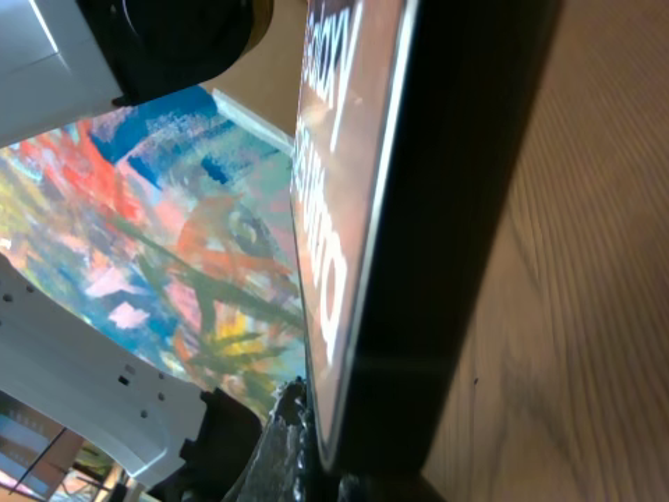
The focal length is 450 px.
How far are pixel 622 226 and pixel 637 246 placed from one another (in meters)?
0.023

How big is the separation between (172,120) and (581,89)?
0.672m

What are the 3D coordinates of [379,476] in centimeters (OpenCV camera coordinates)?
(0.6, 2.9, 5.8)

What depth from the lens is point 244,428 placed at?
351mm

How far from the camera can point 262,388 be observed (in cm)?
136.2

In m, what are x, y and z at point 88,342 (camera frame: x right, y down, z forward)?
(-0.168, 0.062, 0.300)

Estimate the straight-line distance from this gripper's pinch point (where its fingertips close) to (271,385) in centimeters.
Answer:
131.3

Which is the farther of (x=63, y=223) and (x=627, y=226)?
(x=63, y=223)

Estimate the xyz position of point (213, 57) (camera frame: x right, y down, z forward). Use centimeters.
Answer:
(-4.6, -7.3, 16.8)

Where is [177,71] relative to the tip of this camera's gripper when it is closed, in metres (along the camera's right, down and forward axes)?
(-0.055, -0.103, 0.074)

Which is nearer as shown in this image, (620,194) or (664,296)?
(664,296)

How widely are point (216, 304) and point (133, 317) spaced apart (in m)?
0.294

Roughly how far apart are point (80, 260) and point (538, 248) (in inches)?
44.32

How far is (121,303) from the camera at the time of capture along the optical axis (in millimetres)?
1223

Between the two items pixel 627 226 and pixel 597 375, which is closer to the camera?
pixel 597 375

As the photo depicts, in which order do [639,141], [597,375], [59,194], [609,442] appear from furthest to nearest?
[59,194]
[639,141]
[597,375]
[609,442]

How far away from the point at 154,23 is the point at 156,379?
0.807 feet

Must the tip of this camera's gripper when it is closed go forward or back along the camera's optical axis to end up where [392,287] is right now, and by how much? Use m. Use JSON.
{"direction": "back", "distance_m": 0.047}

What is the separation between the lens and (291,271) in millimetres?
1018

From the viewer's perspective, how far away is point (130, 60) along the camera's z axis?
0.166 metres

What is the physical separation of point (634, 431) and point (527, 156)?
29.0cm

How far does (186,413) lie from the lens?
324 mm

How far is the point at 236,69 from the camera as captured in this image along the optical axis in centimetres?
72.6

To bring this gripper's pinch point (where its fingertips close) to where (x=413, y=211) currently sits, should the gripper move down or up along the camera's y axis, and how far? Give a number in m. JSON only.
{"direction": "up", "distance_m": 0.038}

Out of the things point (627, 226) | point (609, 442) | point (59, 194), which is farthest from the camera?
point (59, 194)

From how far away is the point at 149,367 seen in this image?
321 millimetres

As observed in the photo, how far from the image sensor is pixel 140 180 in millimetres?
934
